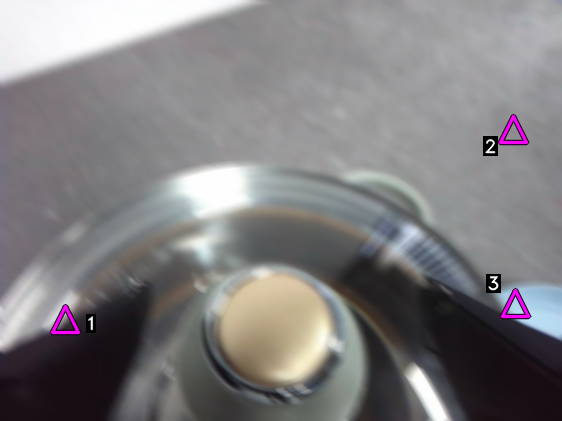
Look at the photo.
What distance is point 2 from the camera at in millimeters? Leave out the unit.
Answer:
501
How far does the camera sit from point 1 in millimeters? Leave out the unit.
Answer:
185
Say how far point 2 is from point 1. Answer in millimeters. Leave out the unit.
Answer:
521
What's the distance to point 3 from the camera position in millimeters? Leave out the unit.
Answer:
345
